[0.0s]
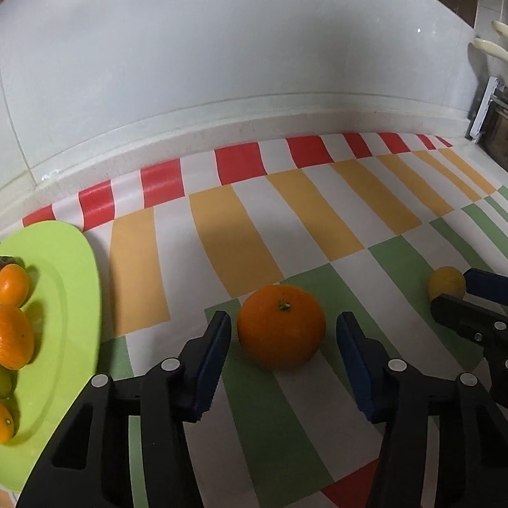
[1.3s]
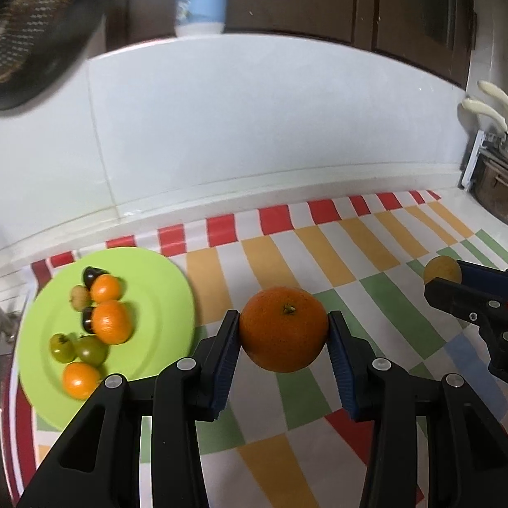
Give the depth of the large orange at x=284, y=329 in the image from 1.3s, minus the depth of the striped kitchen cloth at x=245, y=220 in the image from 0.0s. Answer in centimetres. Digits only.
-9.2

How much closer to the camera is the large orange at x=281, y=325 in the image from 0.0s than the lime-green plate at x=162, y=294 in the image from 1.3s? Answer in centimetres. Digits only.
12.6

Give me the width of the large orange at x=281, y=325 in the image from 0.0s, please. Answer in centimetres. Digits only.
4.1

